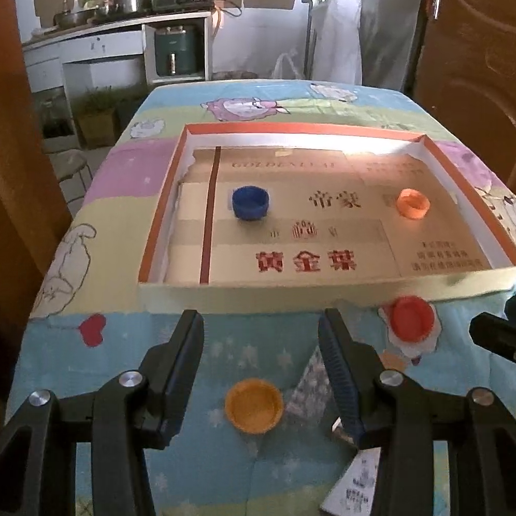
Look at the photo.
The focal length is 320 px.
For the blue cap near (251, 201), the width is 0.030m.
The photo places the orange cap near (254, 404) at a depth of 0.151m.
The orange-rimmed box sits 0.251m from the camera.
